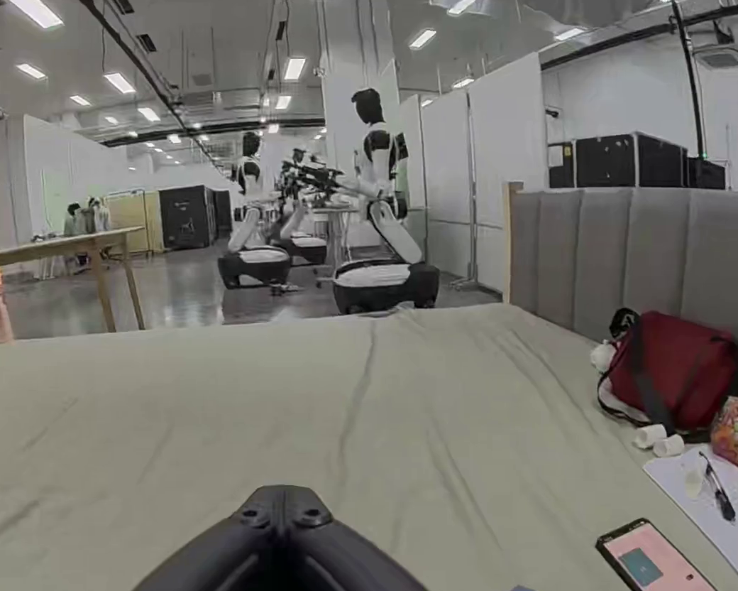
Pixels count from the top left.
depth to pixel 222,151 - 766 cm
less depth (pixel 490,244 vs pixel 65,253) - Pixel 65,253
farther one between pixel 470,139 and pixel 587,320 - Pixel 470,139
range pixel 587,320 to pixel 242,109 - 879 cm
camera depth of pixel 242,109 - 795 cm
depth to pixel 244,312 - 300 cm
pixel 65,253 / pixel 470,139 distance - 314 cm
